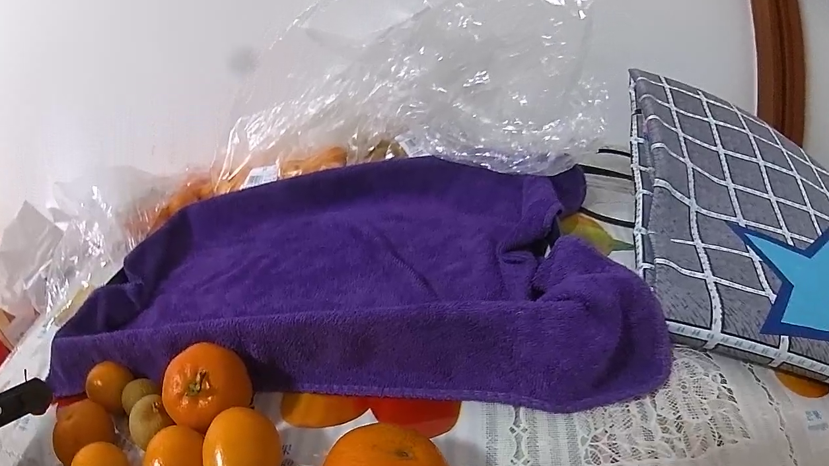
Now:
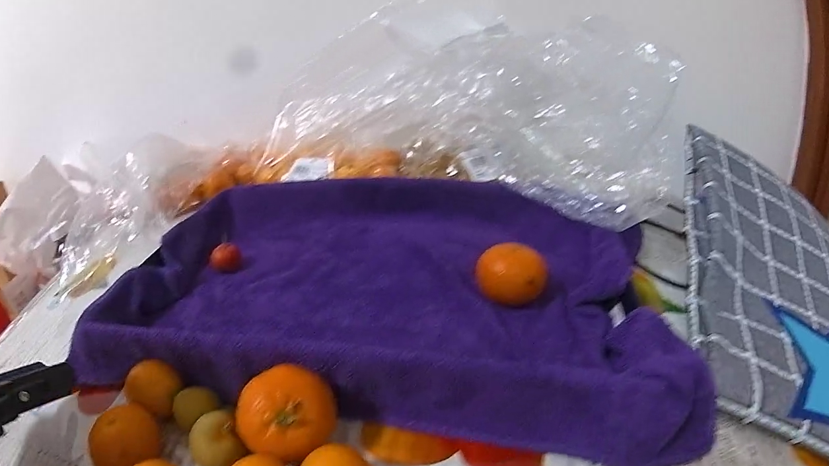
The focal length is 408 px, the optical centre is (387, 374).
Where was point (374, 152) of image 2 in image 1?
[319, 151]
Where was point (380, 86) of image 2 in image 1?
[320, 88]
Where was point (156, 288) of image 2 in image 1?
[121, 302]
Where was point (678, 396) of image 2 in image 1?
[602, 316]
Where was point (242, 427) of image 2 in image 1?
[165, 403]
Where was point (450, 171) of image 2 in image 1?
[388, 156]
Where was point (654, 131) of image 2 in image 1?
[578, 73]
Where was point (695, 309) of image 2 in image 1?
[639, 238]
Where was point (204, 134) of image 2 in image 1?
[170, 161]
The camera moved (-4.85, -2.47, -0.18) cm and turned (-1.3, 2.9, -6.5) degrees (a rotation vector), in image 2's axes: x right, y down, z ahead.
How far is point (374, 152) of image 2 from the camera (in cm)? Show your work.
Same point in image 1: (319, 151)
Lens distortion: too large to triangulate
Depth ≈ 37.3 cm
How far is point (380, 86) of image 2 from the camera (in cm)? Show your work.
Same point in image 1: (320, 88)
Lens distortion: too large to triangulate
Depth ≈ 35.8 cm
